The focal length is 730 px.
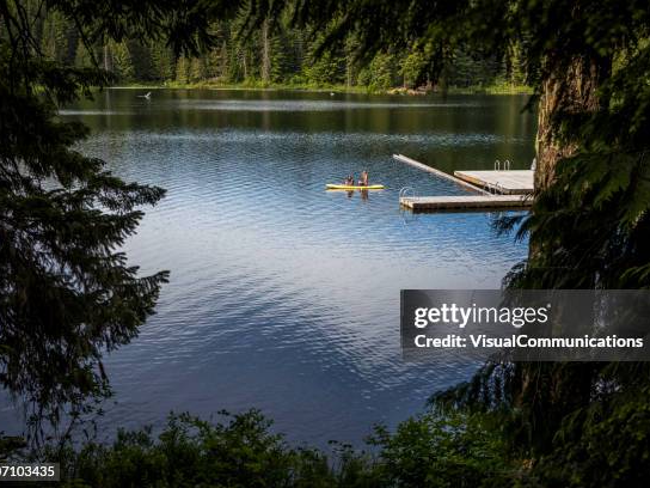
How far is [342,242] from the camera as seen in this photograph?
27.6 meters

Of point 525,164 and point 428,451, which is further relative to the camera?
point 525,164

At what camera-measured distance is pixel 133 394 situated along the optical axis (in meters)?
16.1

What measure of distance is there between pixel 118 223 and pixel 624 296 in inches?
371

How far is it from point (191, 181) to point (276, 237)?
11773 mm

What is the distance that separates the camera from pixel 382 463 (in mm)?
10209

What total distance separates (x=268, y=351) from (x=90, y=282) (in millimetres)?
7339

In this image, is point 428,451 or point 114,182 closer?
point 428,451

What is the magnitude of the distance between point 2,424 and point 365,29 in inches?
550

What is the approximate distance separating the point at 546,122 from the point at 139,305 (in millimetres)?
8639

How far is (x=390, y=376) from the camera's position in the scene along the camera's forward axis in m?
17.0

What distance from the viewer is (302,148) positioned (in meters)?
49.7

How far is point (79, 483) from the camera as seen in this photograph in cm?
644

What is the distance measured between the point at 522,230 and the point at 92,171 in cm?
841

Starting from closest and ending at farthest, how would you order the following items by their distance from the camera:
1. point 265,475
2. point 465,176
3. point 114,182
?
point 265,475
point 114,182
point 465,176

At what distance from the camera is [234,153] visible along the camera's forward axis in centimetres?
4680

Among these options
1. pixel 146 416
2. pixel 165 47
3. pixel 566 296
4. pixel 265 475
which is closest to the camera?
pixel 566 296

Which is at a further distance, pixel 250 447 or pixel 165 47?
pixel 250 447

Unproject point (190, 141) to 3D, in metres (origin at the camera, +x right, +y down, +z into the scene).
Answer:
(-9.58, -7.28, 51.88)

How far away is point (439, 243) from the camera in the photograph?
2762 cm

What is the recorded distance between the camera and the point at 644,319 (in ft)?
10.5

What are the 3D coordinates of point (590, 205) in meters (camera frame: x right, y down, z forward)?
(1.27, -0.19, 3.44)

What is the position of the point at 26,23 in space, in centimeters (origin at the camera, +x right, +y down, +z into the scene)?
(-212, -157, 520)
